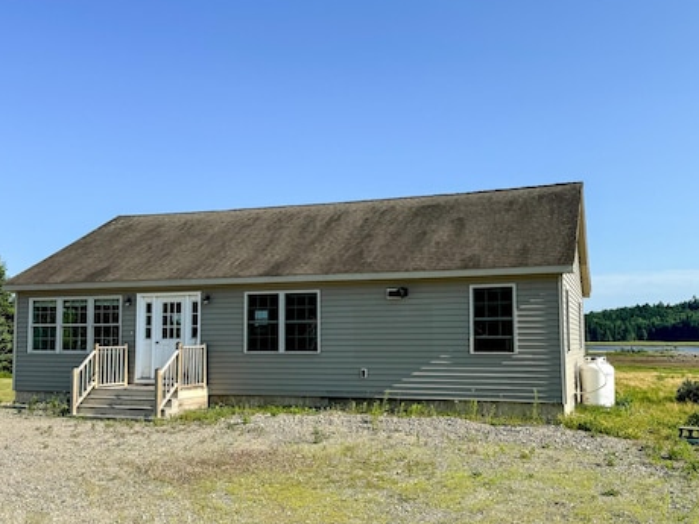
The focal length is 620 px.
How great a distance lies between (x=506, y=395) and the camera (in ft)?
41.1

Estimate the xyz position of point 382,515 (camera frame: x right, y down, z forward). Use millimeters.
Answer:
(330, 2560, 6115)

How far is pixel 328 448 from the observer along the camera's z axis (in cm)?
972

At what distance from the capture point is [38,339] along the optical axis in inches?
655

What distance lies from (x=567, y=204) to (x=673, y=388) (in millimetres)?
10673

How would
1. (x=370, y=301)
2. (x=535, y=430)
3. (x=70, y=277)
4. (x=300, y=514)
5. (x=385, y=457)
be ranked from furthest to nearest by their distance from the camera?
1. (x=70, y=277)
2. (x=370, y=301)
3. (x=535, y=430)
4. (x=385, y=457)
5. (x=300, y=514)

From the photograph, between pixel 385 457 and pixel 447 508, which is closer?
pixel 447 508

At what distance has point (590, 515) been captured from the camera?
5.97m

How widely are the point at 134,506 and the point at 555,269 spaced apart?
28.6 feet

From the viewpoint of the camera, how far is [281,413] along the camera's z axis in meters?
13.3

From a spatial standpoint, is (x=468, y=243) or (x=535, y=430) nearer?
(x=535, y=430)

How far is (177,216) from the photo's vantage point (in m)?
19.5

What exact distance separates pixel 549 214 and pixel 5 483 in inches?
456

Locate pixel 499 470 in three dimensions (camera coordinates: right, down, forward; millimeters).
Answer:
(2007, 2793, 8076)

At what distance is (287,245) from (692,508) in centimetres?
1138

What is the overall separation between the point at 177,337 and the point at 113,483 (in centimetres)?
786

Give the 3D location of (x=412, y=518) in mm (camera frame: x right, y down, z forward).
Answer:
(625, 2548, 5996)

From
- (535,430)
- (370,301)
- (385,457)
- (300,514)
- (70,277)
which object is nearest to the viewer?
(300,514)

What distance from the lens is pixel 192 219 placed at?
1903 centimetres

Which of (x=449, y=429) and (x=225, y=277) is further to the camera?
(x=225, y=277)

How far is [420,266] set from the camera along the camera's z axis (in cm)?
1328

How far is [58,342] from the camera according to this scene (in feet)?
53.5

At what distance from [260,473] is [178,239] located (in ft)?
35.4
